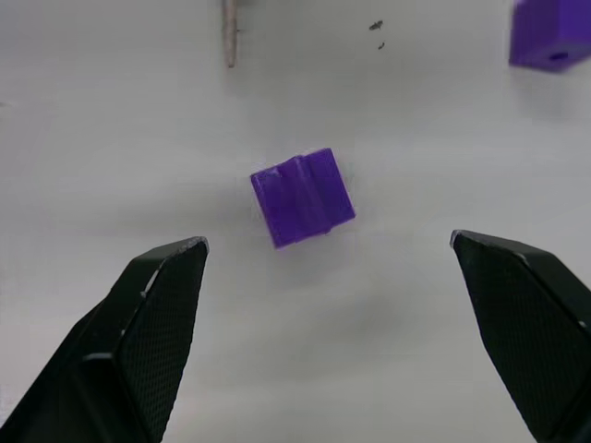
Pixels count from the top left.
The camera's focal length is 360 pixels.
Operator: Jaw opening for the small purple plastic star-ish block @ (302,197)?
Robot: 3.1 cm
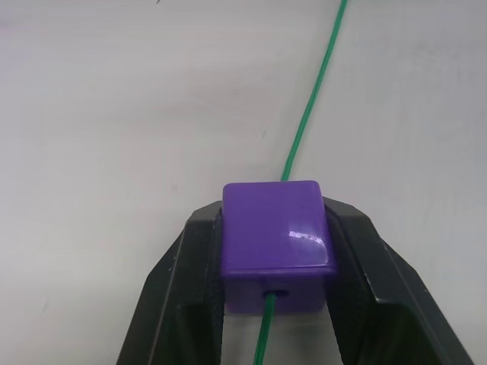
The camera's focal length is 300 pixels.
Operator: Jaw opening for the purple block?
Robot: 2.8 cm
